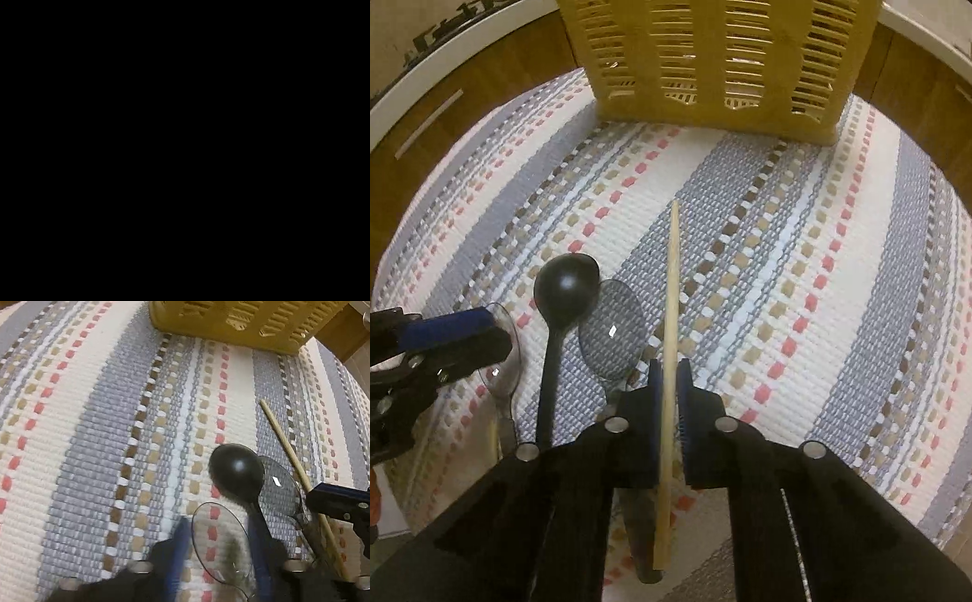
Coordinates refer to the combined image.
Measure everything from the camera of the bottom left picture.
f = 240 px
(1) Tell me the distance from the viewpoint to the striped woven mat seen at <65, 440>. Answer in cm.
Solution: About 13.3 cm from the camera.
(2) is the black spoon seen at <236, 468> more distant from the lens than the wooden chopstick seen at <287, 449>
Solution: no
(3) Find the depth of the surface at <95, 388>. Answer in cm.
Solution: 15.5 cm.
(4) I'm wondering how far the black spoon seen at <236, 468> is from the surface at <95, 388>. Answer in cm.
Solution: Approximately 11.2 cm.
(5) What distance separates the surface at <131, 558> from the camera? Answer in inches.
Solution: 4.6 in from the camera.
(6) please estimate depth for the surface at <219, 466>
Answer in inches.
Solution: The depth is 6.0 in.
